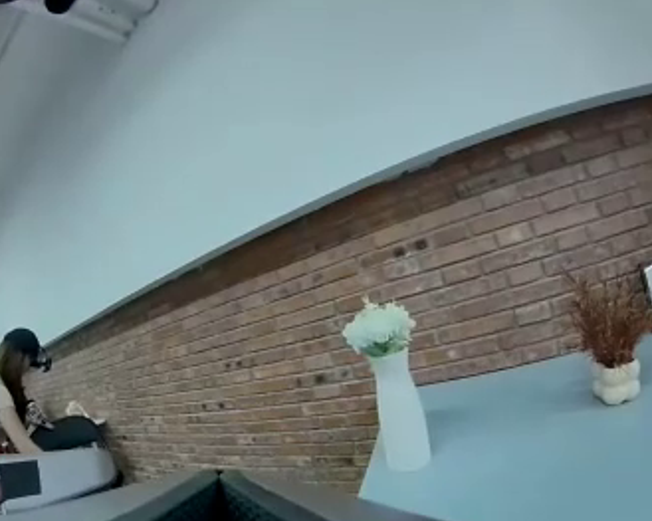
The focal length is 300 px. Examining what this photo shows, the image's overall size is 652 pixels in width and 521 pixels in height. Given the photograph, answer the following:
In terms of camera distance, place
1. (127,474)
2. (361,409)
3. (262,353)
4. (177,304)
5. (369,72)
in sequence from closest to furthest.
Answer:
(369,72), (361,409), (262,353), (177,304), (127,474)

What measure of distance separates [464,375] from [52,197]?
2320 millimetres

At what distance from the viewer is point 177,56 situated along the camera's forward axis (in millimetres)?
1119

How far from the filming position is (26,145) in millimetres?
1541

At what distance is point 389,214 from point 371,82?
1.341 feet

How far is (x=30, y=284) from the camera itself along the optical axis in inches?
59.06

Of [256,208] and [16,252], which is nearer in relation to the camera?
[256,208]

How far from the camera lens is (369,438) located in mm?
997

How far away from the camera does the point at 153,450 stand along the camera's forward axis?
51.11 inches

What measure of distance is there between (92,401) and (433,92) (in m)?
2.450

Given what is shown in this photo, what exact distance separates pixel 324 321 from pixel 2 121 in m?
2.557

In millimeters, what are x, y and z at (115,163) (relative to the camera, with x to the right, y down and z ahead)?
(-965, -524, 1214)

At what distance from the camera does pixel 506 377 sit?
84.7 centimetres

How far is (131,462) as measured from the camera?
1.357 metres

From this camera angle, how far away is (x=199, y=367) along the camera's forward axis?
3.985 ft

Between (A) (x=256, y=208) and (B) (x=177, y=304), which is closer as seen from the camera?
(A) (x=256, y=208)

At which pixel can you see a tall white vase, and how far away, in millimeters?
(401, 415), 537 millimeters

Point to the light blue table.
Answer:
(627,474)

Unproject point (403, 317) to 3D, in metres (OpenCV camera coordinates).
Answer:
(0.139, 0.098, 0.543)
